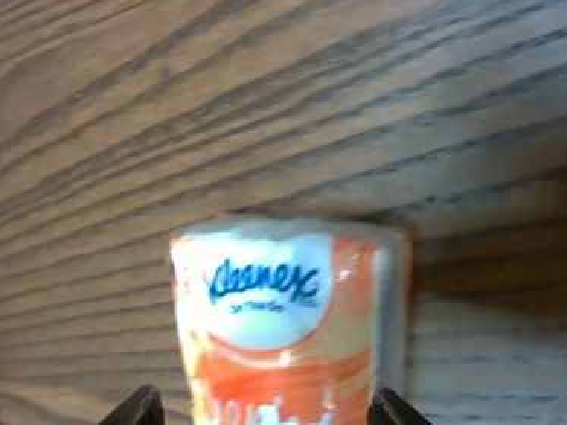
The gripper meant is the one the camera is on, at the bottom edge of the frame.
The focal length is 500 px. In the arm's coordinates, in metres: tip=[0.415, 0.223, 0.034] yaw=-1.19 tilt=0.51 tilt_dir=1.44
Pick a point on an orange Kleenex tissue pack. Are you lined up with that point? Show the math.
Orange Kleenex tissue pack: pixel (291, 284)
Spot straight below the gripper: (288, 385)
Offset right in the image ≈ 0.001 m
Offset up in the image ≈ 0.023 m
Image right, in the arm's axes = (cos(yaw), sin(yaw)) = (cos(-1.19), sin(-1.19)) = (0.372, -0.928)
Image up, in the arm's axes = (-sin(yaw), cos(yaw)) = (0.928, 0.372)
Move = offset right · image right + offset up · image up = 0.001 · (0.372, -0.928) + 0.023 · (0.928, 0.372) = (0.022, 0.008) m
Target = tip + move = (0.415, 0.223) + (0.022, 0.008) = (0.437, 0.231) m
Distance to move = √(0.022² + 0.008²) = 0.023 m
Lined up (within 0.02 m)? 0.023 ≥ 0.02, so no
